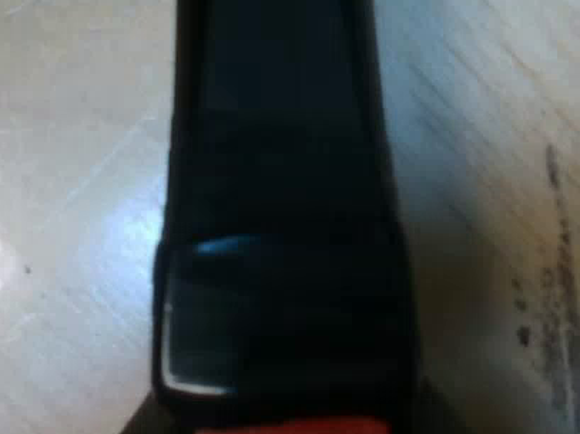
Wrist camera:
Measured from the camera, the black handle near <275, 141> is 0.089 m away.
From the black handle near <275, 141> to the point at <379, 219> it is 0.013 m.
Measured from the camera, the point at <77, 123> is 0.138 m away.
